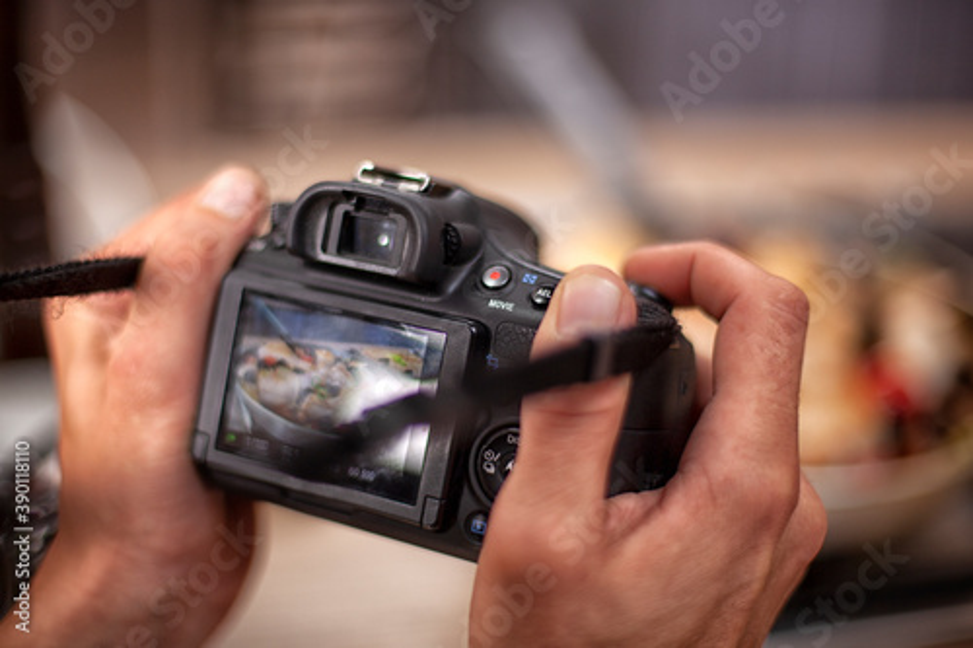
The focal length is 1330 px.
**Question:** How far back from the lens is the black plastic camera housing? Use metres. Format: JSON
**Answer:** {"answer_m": 0.352}

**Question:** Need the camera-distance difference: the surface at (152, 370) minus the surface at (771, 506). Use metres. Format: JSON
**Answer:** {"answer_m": 0.052}

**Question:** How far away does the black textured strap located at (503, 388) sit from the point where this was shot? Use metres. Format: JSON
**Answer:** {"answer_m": 0.297}

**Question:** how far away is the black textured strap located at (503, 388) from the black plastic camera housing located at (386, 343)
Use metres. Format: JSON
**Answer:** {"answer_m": 0.063}

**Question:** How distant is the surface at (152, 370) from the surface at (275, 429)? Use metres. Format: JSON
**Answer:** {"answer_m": 0.041}

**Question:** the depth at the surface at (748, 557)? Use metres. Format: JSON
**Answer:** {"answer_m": 0.328}

